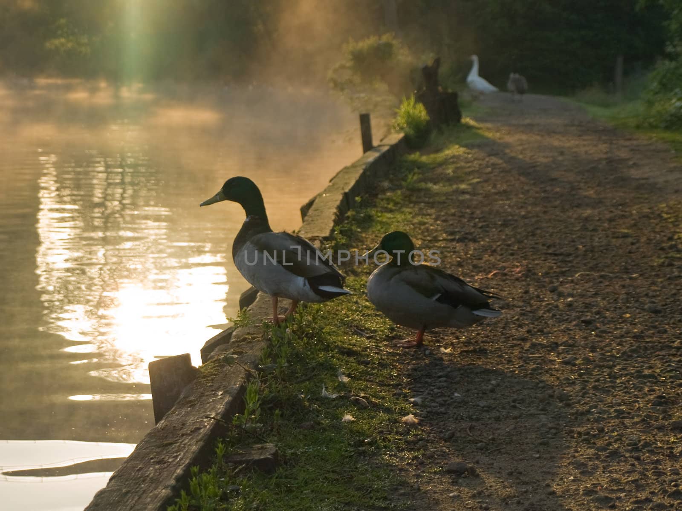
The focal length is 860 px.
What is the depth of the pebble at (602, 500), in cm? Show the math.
Edges: (591, 497), (613, 502)
Real size ≈ 8.8 cm
Apparent size = √((613 - 591)² + (502 - 497)²) = 23 px
Depth = focal length × real size / apparent size = 860 × 8.8 / 23 = 329.0 cm
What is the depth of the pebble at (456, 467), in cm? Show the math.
Edges: (444, 466), (468, 468)
Real size ≈ 10.0 cm
Apparent size = √((468 - 444)² + (468 - 466)²) = 24 px
Depth = focal length × real size / apparent size = 860 × 10.0 / 24 = 358.3 cm
